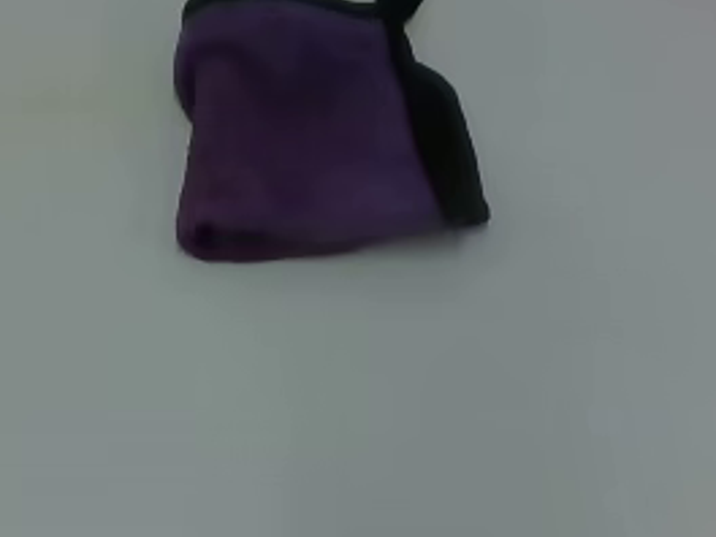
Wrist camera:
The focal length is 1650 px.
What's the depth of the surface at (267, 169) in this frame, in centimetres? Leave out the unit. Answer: 59.2
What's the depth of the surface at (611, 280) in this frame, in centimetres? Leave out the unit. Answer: 59.8
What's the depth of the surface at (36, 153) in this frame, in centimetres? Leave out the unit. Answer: 60.6
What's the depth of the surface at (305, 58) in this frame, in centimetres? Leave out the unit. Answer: 61.9
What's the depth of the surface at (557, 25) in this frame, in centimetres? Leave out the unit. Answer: 66.9
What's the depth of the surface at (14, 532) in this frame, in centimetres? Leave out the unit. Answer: 51.4
